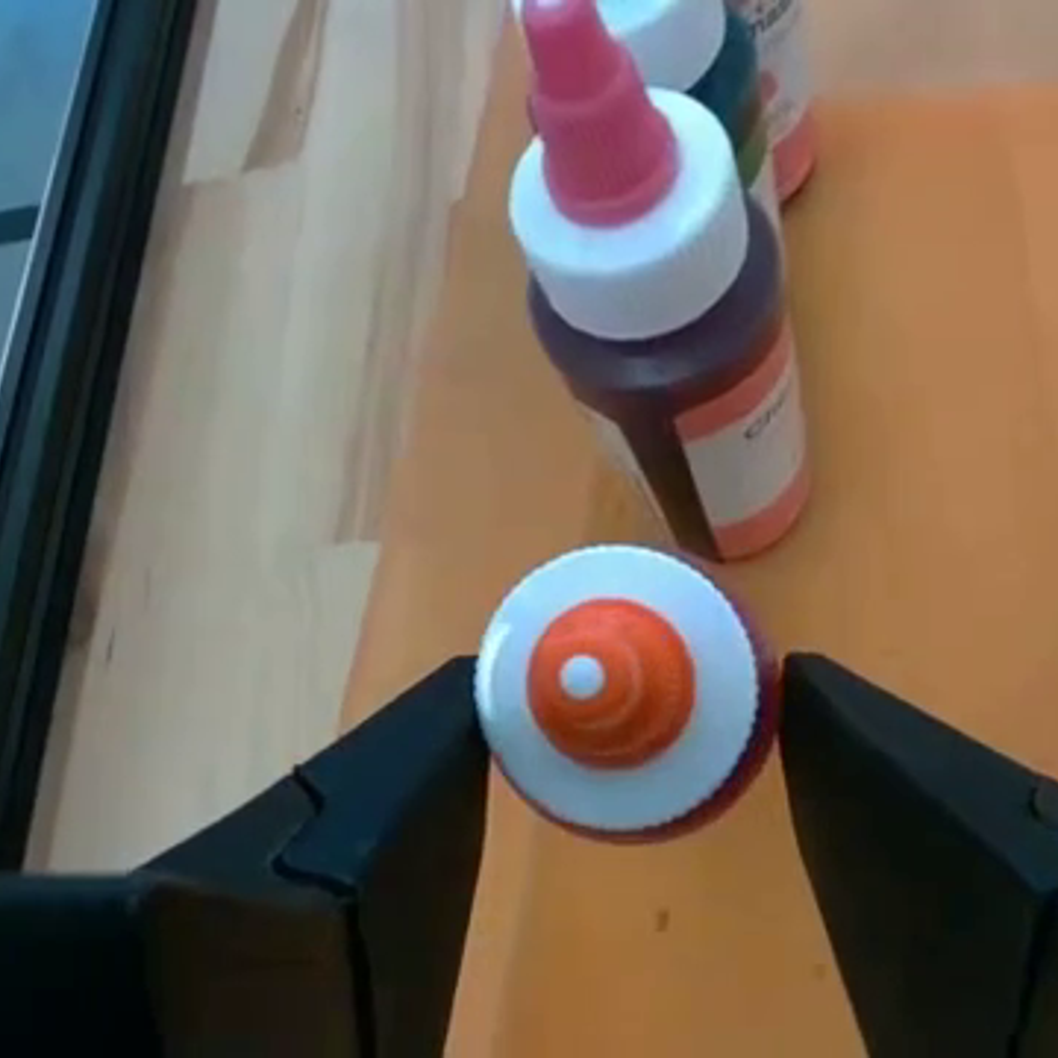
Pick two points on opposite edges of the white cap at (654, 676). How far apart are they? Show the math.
Actual size ≈ 2.7 cm
Endpoints: (499, 754), (749, 629)
Size in pixels = √((749 − 499)² + (754 − 629)²) = 280 px
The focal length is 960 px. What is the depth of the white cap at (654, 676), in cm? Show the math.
Depth = focal length × actual size ÷ size in pixels = 960 × 2.7 ÷ 280 = 9.3 cm
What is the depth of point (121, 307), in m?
0.242
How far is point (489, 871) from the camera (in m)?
0.175
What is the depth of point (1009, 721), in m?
0.160
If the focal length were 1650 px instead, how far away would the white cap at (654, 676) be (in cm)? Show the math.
Depth = focal length × actual size ÷ size in pixels = 1650 × 2.7 ÷ 280 = 15.9 cm
